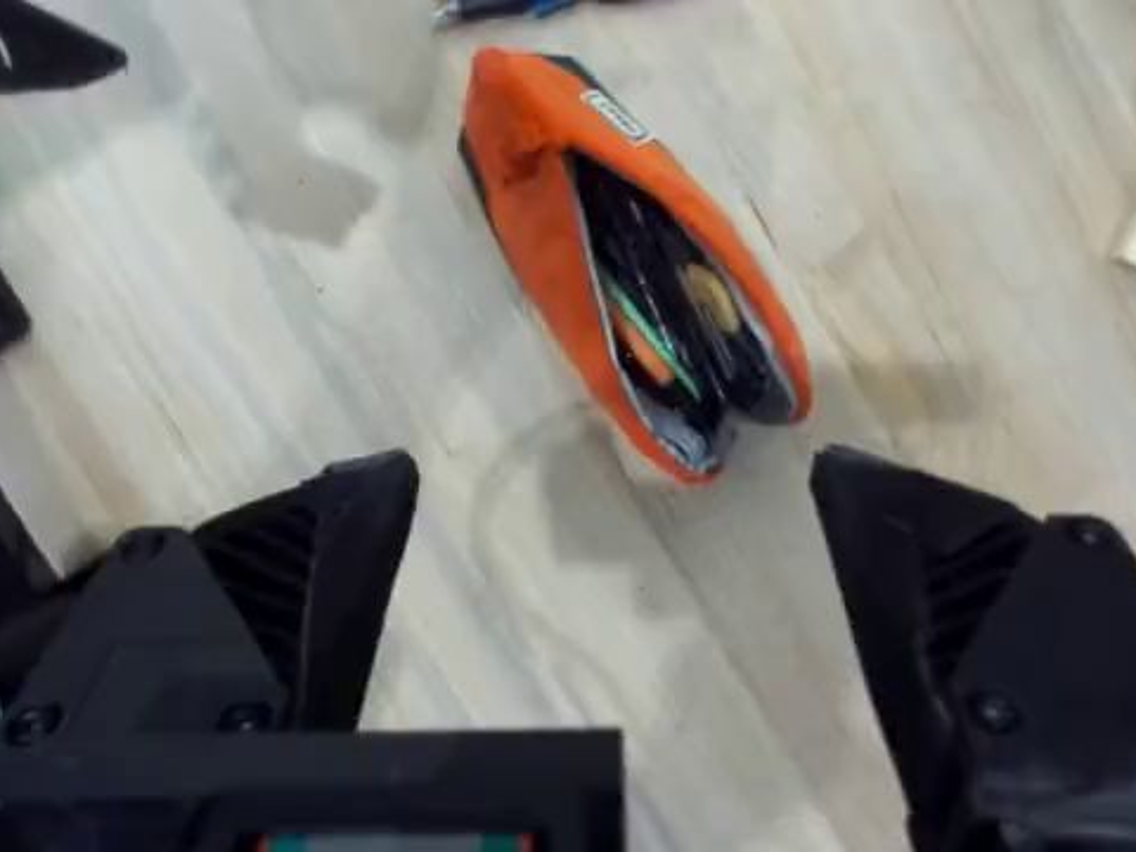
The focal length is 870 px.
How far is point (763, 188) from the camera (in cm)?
45.6
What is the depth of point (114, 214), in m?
0.480
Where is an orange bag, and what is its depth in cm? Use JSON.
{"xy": [547, 131], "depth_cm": 36.6}
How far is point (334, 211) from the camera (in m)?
0.472
